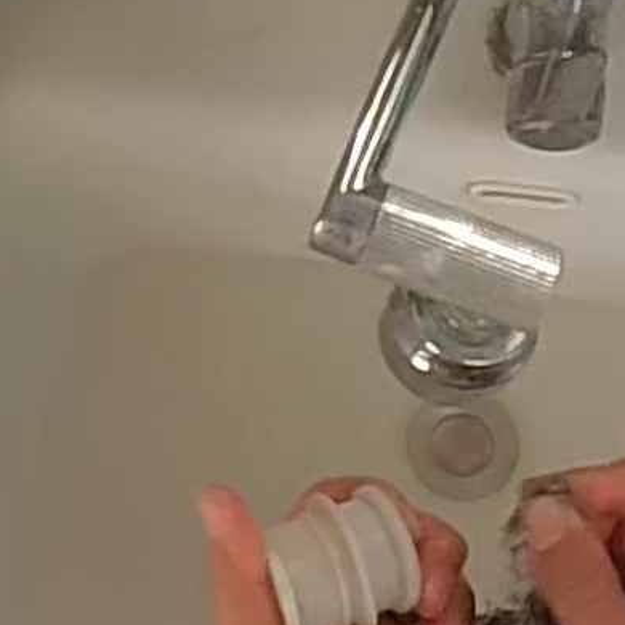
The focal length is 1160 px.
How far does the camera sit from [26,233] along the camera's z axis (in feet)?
1.943

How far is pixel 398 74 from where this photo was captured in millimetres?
354

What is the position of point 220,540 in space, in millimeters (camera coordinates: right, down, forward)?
(-26, 65, 332)

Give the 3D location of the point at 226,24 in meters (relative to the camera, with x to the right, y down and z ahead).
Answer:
(-0.047, -0.158, 0.629)

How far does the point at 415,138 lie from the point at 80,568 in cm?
28.0

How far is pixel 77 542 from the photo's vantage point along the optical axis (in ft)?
1.994

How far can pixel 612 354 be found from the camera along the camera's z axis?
0.612m

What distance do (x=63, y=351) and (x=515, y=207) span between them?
0.246 meters

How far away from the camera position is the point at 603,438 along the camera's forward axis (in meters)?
0.629

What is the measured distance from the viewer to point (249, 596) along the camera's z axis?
1.081 feet

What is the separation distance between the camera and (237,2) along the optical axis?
628 millimetres

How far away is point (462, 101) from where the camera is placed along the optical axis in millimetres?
556

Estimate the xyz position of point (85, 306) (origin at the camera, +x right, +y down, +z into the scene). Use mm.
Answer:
(-122, -3, 620)

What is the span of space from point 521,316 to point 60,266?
13.21 inches

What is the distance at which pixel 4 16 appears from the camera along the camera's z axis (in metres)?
0.566
